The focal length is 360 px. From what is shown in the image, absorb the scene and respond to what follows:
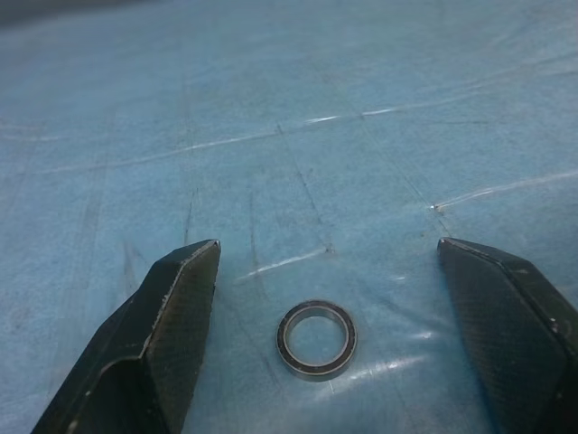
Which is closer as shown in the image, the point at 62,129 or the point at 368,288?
the point at 368,288

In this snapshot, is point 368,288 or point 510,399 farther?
point 368,288

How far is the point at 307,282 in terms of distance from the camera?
11.1cm

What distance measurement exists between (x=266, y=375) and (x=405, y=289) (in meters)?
0.046

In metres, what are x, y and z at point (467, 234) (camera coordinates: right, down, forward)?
(0.058, 0.004, 0.114)

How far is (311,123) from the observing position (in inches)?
6.61

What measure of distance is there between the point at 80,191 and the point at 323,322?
0.402ft

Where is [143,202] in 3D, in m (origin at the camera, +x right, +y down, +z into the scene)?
(-0.059, -0.008, 0.144)

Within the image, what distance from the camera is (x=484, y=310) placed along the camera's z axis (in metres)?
0.078

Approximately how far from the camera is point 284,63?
0.213m

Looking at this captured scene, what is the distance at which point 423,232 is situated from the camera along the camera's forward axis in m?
0.117

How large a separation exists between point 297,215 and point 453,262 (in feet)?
0.181

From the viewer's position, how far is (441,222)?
0.390 feet

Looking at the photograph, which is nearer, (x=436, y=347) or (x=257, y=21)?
(x=436, y=347)

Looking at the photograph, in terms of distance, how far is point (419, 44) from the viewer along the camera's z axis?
212mm

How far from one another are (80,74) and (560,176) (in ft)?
0.949

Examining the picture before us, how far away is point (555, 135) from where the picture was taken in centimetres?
14.4
